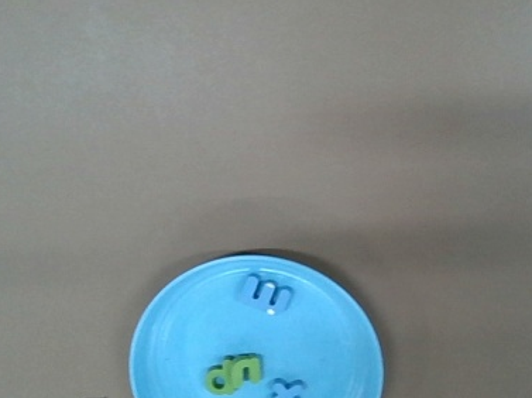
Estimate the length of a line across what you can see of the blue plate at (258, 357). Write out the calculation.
True size ≈ 19.9 cm
Edge pixels: (130, 369), (383, 369)
Apparent size = 383 - 130 = 253 px
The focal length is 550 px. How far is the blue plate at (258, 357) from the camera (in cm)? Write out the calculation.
Depth = focal length · true size / apparent size = 550 · 19.9 / 253 = 43.3 cm
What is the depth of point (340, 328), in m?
0.44
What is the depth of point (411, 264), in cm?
43.2
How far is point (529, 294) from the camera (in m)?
0.44
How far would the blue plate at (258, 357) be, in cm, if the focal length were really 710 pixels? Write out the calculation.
Depth = focal length · true size / apparent size = 710 · 19.9 / 253 = 55.8 cm
